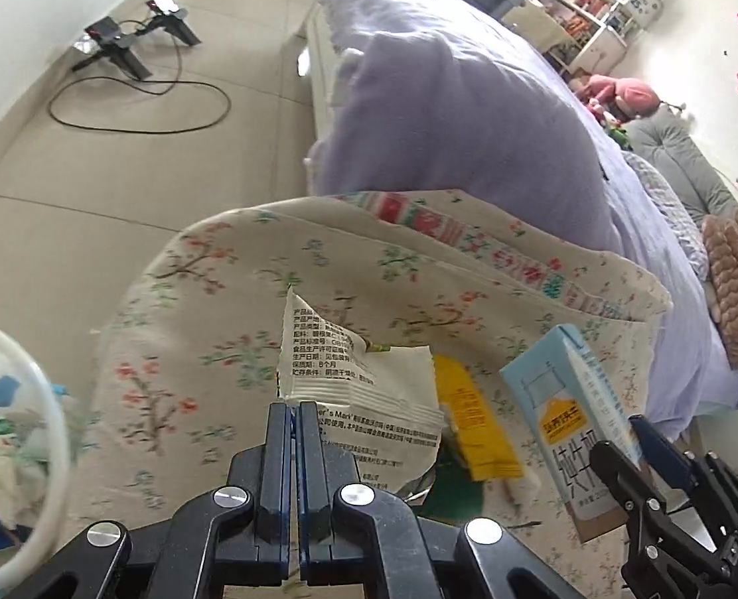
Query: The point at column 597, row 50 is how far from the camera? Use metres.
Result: approximately 1.952 metres
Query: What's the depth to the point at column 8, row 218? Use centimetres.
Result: approximately 43.8 centimetres
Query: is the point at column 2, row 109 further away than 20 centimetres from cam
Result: yes
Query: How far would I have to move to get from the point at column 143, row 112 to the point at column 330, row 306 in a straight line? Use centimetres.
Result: approximately 70.9 centimetres
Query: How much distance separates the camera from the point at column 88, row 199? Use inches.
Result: approximately 21.0 inches
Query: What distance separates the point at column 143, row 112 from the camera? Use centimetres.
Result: approximately 68.7 centimetres
